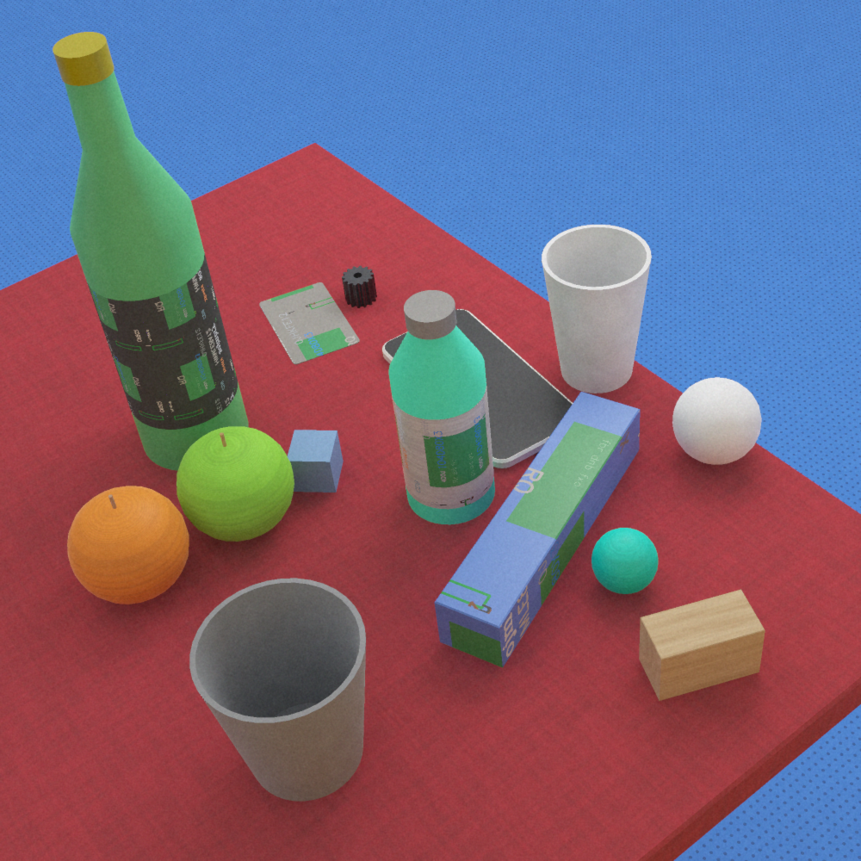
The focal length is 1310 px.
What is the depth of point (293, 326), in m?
1.010
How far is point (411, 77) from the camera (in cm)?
255.2
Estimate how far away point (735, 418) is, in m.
0.826
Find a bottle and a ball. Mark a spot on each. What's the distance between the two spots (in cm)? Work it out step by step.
Bottle: at (145, 268), depth ≈ 78.8 cm
Ball: at (716, 421), depth ≈ 82.6 cm
Difference in the image plane ≈ 36.5 cm
Depth difference = 82.6 - 78.8 = 3.8 cm
Distance = sqrt(difference in the image plane^2 + depth difference^2) = sqrt(36.5^2 + 3.8^2) = 36.7 cm
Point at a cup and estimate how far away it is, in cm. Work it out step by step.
Pixel: (597, 312)
Edge pixels: (550, 309), (642, 309)
Size in pixels = 642 - 550 = 92 px
Actual size ≈ 6.2 cm
Distance = focal length * actual size / size in pixels = 1310 * 6.2 / 92 = 88.3 cm
